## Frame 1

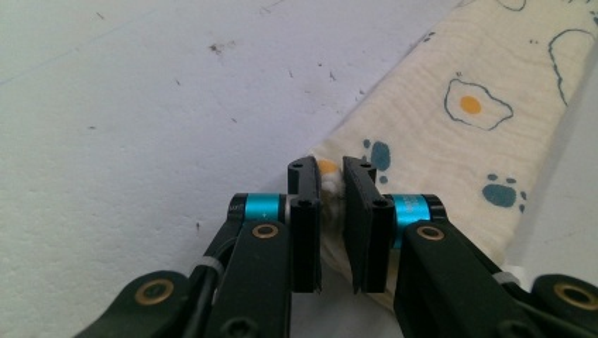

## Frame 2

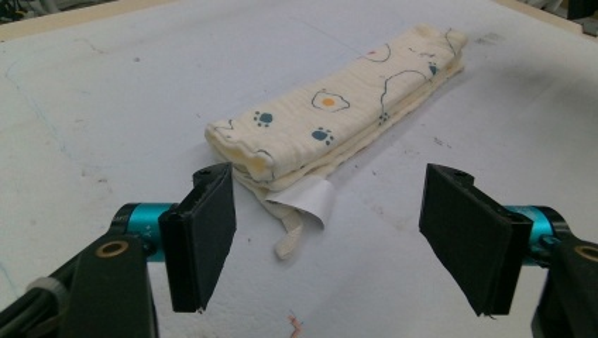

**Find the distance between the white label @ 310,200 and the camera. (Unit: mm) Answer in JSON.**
{"value_mm": 189}

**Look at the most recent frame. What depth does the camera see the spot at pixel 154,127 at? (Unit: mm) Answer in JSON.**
{"value_mm": 234}

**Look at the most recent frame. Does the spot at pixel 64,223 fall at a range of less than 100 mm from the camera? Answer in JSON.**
{"value": false}

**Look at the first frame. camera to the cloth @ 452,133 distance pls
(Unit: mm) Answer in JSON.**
{"value_mm": 131}

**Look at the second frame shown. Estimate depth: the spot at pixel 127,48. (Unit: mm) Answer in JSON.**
{"value_mm": 301}

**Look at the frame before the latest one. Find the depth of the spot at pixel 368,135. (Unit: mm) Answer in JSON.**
{"value_mm": 118}

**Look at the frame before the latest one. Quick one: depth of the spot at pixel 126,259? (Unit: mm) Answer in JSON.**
{"value_mm": 97}

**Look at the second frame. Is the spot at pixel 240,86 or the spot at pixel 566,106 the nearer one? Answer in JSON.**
{"value": "spot at pixel 240,86"}

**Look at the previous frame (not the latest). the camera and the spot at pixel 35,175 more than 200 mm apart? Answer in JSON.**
{"value": false}

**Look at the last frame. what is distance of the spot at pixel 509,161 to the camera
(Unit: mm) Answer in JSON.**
{"value_mm": 257}

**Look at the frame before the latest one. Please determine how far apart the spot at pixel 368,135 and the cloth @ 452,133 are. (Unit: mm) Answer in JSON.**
{"value_mm": 41}

